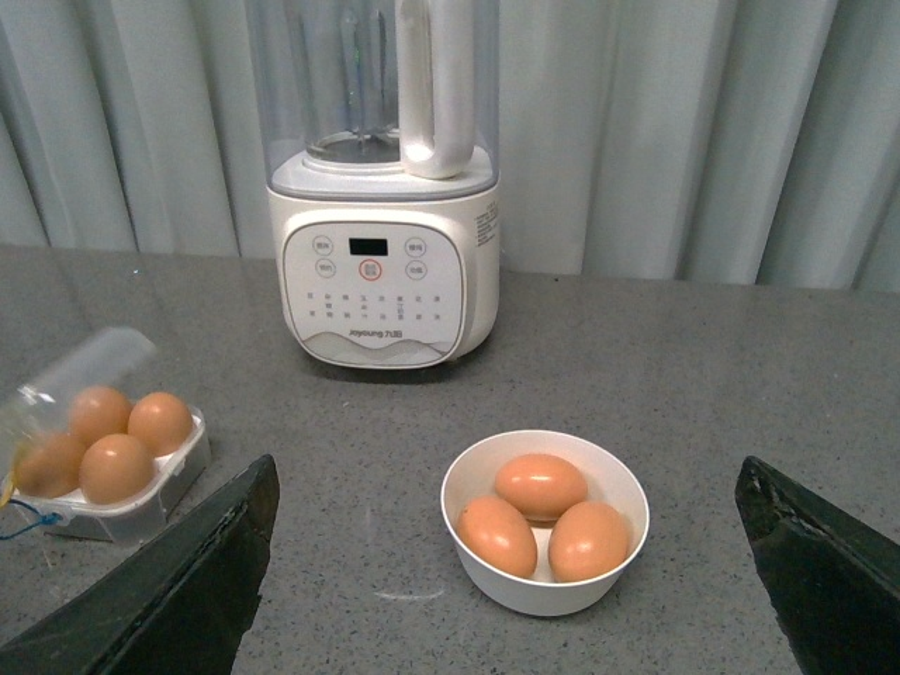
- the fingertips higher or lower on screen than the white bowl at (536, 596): Higher.
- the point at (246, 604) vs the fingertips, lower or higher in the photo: Lower.
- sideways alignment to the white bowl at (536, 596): Right by 4 centimetres.
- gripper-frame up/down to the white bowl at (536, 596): Down by 19 centimetres.
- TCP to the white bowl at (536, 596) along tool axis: 11 centimetres.
